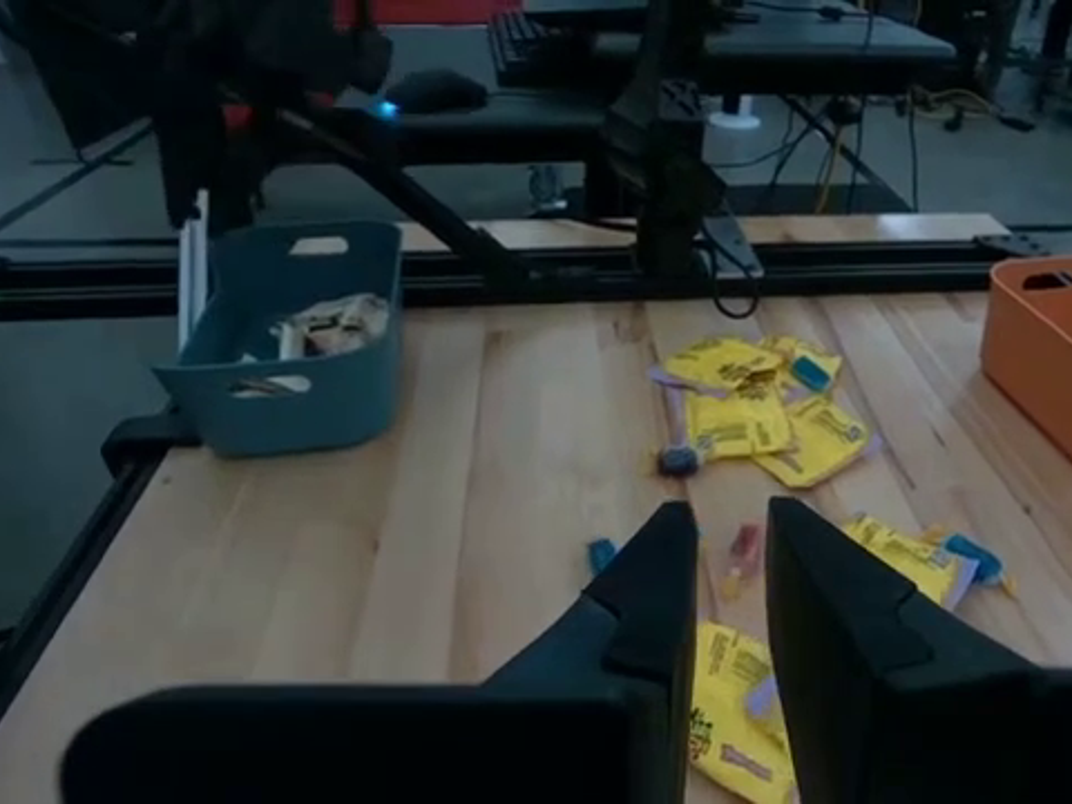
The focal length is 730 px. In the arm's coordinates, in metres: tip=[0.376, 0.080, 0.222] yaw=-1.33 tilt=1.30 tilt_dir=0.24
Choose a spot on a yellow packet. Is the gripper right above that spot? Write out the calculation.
Yellow packet: pixel (729, 684)
Going straight down, the gripper lands: below the picture
Offset right in the picture ≈ 0.029 m
Offset up in the picture ≈ 0.119 m
Picture right, in the arm's axes = (cos(yaw), sin(yaw)) = (cos(-1.33), sin(-1.33)) = (0.238, -0.971)
Picture up, in the arm's axes = (-sin(yaw), cos(yaw)) = (0.971, 0.238)
Move = offset right × picture right + offset up × picture up = 0.029 × (0.238, -0.971) + 0.119 × (0.971, 0.238) = (0.122, 0.000) m
Target = tip + move = (0.376, 0.080) + (0.122, 0.000) = (0.498, 0.080) m
Distance to move = √(0.122² + 0.000²) = 0.122 m
Lined up (within 0.02 m)? 0.122 ≥ 0.02, so no
